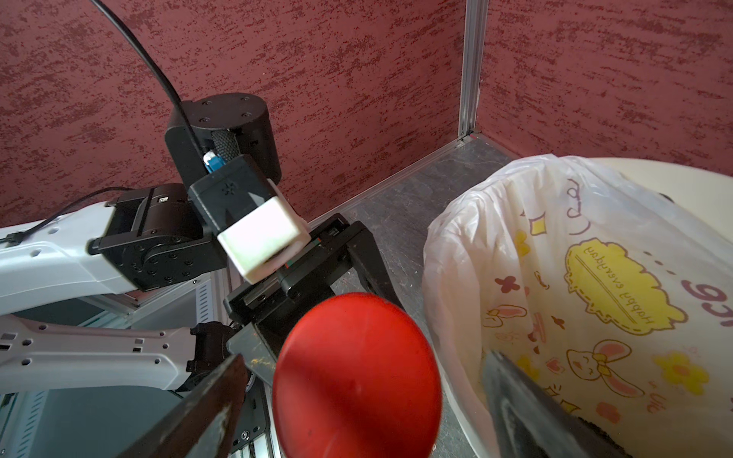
measured fingertip distance to the red lid at (357, 380) ... 0.4 centimetres
measured fingertip distance to the white printed bag at (555, 276) ... 26.3 centimetres
